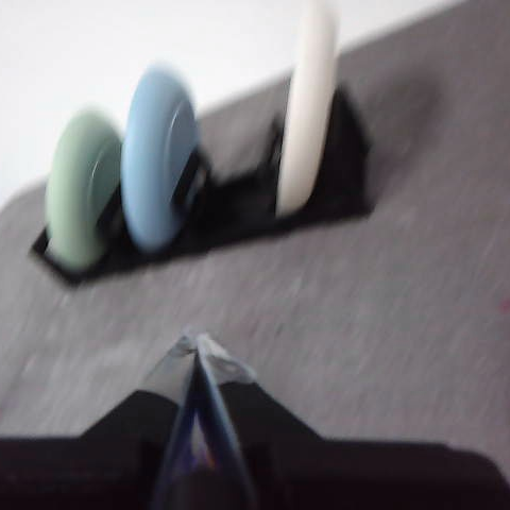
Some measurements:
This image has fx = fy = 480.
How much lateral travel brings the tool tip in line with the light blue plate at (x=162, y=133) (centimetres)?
Left: 3.2cm
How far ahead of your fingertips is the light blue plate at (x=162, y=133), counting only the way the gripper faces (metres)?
0.342m
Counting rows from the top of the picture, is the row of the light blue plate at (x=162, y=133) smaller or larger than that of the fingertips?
Smaller
